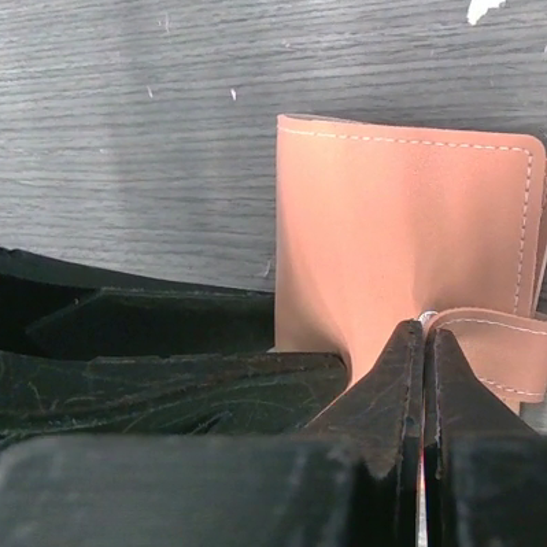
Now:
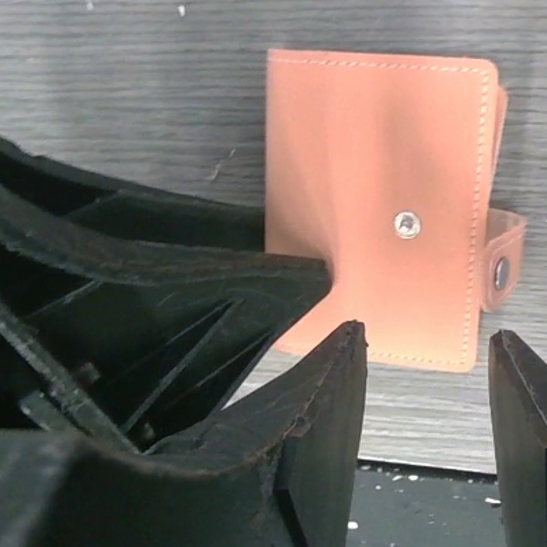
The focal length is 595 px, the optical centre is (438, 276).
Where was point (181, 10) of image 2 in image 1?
[233, 93]
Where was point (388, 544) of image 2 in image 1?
out of view
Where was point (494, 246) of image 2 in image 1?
moved
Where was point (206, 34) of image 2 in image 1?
[257, 119]
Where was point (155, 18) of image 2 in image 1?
[209, 103]
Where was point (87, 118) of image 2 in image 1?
[148, 208]
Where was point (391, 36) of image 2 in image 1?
[456, 113]
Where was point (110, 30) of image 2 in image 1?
[168, 118]
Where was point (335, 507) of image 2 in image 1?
on the gripper
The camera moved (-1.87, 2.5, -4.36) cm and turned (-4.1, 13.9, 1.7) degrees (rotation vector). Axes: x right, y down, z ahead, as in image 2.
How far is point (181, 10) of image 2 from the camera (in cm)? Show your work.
In image 1: (233, 93)
Lens distortion: small
With the camera's turn undone = (233, 93) rotated by (4.1, -13.9, -1.7) degrees = (37, 27)
Shift in x = 37 − 181 = -144 px
Pixels from centre = 37 − 438 = -401 px
Depth = (focal length × move right − pixels from centre × move ahead) / shift = (595 × (-1.87) − (-401) × (-4.36)) / (-144) = (-1112.65 − 1748.36) / (-144) = -2861.01 / (-144) = 19.9 cm
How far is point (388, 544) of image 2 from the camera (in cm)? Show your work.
In image 1: out of view, so can't triangulate
Depth by eye ≈ 26.1 cm
